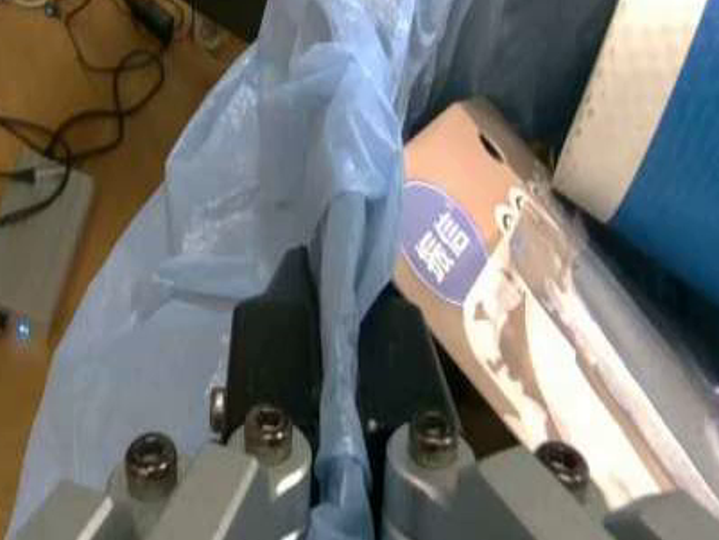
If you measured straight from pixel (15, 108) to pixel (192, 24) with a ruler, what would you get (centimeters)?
45.5 cm.
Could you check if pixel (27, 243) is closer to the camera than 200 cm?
Yep.
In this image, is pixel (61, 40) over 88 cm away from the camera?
Yep.
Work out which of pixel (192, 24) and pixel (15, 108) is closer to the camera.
Pixel (15, 108).
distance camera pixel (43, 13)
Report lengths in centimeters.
118.2 cm.
